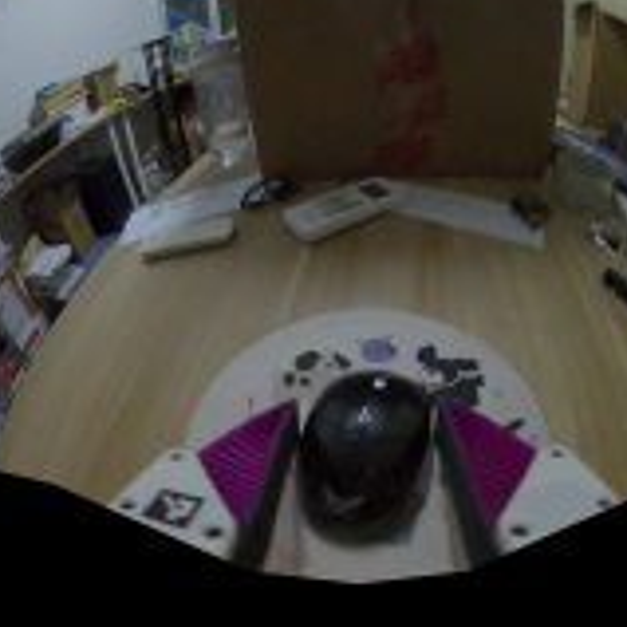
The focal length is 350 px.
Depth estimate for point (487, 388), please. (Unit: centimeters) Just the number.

20.2

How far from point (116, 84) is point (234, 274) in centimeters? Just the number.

256.3

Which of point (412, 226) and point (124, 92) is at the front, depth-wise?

point (412, 226)

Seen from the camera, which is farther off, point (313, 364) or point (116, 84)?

point (116, 84)

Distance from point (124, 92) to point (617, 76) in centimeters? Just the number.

322.2

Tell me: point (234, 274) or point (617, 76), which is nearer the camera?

point (234, 274)

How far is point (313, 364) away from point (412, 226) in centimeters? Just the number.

19.2

